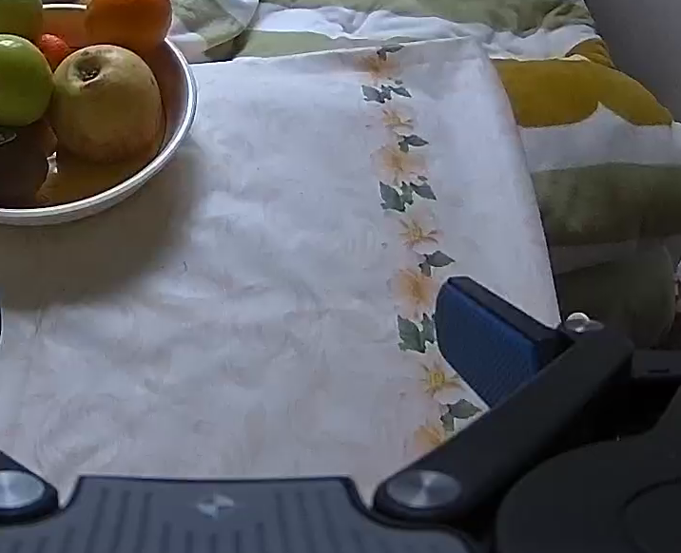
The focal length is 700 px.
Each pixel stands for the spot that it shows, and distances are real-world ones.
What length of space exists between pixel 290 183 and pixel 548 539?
0.39 m

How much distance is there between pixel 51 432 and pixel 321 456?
13.0 centimetres

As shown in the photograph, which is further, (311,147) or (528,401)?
(311,147)

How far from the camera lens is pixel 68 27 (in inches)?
17.79

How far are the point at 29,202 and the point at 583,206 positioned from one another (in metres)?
0.48

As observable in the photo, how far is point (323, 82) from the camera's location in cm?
49.7

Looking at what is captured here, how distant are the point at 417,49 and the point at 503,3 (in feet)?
1.45

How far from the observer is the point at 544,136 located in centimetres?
65.3

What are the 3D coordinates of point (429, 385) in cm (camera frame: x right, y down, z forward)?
(4.8, 5.9, 37.3)

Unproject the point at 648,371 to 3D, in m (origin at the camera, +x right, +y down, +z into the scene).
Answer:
(0.043, 0.015, 0.092)

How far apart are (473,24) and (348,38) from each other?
174 millimetres

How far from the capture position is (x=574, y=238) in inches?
25.26

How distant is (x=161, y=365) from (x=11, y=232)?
12.2 centimetres

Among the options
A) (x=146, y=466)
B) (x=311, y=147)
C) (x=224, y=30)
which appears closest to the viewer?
(x=146, y=466)

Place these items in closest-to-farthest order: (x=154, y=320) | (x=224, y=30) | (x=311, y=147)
(x=154, y=320), (x=311, y=147), (x=224, y=30)

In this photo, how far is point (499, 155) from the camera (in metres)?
0.47

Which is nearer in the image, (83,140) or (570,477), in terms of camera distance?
(570,477)

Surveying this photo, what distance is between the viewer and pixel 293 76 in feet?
1.64

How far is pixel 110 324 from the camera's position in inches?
14.14

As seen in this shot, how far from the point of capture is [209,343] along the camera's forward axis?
1.199 ft

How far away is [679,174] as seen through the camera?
63.9 cm

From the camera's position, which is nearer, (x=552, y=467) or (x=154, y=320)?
(x=552, y=467)

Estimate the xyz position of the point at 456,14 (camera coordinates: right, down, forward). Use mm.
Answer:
(158, -331, 870)
